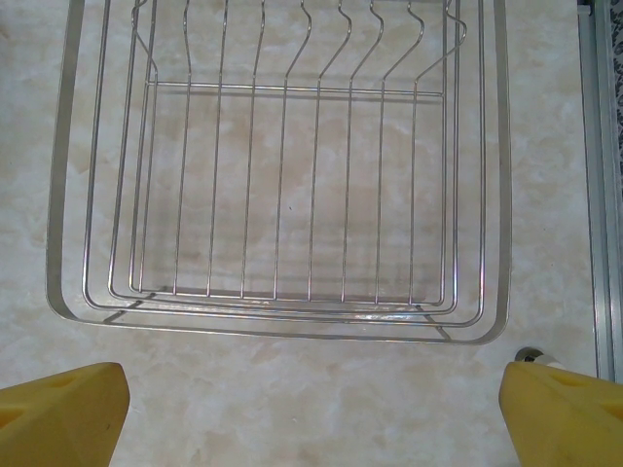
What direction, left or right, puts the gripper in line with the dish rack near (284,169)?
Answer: left
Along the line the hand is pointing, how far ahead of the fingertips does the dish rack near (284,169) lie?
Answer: 29.7 cm
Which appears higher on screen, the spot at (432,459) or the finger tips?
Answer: the finger tips
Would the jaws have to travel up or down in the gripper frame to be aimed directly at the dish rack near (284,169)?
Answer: down
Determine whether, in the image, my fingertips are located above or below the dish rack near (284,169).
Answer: below
